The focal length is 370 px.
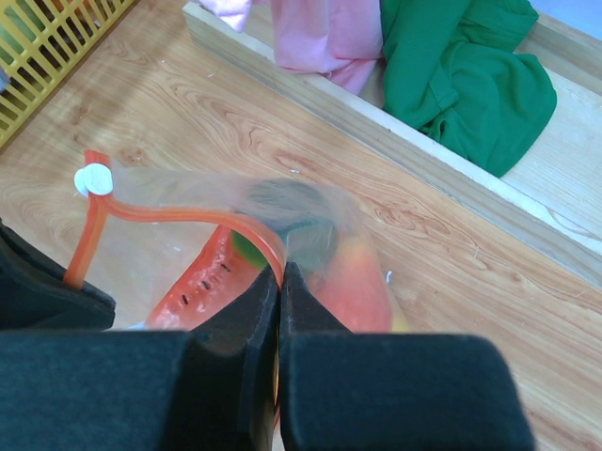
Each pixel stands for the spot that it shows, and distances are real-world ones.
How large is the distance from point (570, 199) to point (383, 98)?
23.6 centimetres

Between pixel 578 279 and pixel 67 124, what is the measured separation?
592 mm

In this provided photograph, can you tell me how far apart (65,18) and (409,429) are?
1.670 ft

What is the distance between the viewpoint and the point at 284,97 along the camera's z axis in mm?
437

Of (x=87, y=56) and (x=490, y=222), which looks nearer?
(x=490, y=222)

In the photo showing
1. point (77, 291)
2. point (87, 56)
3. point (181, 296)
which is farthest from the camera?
point (87, 56)

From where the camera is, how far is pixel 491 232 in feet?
1.29

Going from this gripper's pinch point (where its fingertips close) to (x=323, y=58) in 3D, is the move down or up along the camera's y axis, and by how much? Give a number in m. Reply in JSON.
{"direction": "up", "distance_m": 0.181}

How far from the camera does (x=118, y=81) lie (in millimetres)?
443

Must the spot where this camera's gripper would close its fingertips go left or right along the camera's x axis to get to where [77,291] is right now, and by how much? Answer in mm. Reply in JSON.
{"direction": "left", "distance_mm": 109}

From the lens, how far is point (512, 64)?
41.6cm

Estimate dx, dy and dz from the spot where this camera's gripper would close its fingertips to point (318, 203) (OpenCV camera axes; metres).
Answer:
(0.028, -0.041, 0.245)

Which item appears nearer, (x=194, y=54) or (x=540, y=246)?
(x=540, y=246)

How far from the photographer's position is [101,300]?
0.21m

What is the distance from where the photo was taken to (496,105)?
1.296 feet

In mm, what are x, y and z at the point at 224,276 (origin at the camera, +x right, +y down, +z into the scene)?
(-51, 37, 255)

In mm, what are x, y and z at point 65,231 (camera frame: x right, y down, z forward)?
(-249, 9, 387)

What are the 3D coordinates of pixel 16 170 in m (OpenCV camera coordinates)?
(-0.317, -0.059, 0.407)

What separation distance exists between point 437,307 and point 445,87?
23.2 centimetres

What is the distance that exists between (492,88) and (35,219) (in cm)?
51.9

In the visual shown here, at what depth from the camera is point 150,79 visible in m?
0.45

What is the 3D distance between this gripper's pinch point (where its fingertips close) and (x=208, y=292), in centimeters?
12.0

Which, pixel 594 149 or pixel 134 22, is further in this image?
pixel 134 22

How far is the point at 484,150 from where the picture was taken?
37.7 cm

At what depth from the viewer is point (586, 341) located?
360 mm

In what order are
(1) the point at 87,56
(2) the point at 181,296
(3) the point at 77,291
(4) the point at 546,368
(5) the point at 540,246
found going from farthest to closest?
(1) the point at 87,56 > (5) the point at 540,246 > (4) the point at 546,368 > (2) the point at 181,296 > (3) the point at 77,291

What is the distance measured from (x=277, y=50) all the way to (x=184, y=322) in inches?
9.84
